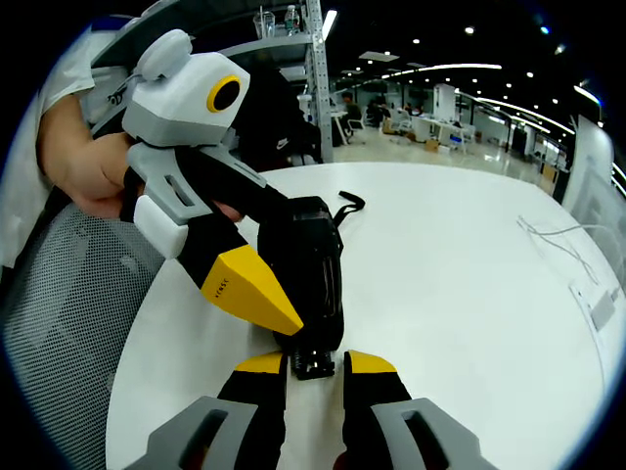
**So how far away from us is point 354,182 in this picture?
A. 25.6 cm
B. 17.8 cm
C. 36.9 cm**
C

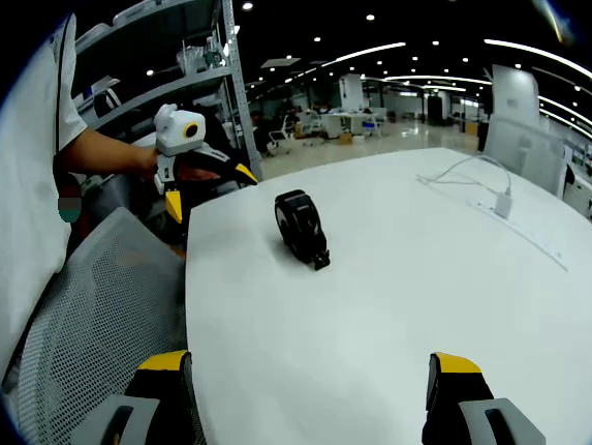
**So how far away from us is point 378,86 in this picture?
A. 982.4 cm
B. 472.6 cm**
B

